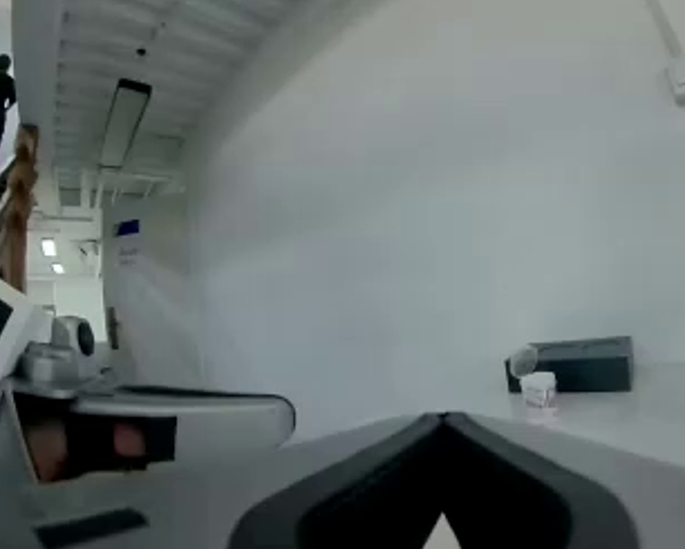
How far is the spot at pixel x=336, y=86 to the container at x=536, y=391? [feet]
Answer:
4.0
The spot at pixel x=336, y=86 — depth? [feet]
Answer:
4.0
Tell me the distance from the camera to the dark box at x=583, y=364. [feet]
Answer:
1.6
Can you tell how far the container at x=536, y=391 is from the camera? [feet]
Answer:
1.4
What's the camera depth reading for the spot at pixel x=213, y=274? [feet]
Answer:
7.0
